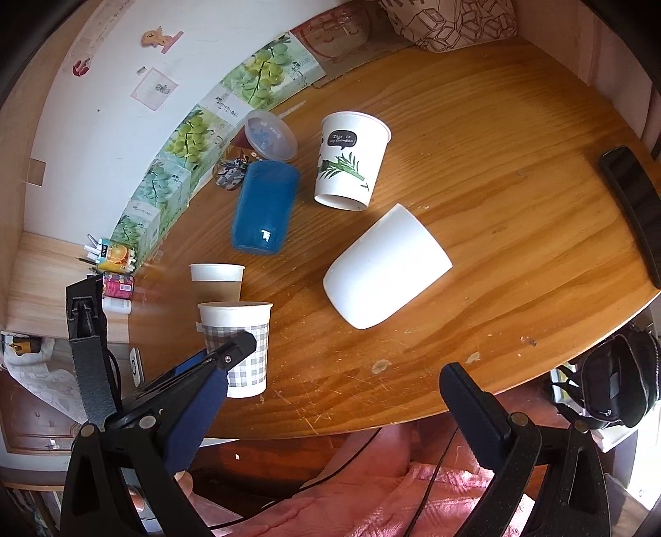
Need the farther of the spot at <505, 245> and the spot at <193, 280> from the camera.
the spot at <193, 280>
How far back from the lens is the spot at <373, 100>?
26.4cm
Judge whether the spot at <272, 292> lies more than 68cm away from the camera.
no
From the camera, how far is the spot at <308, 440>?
105.1cm
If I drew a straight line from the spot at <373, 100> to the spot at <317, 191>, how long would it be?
18.0cm
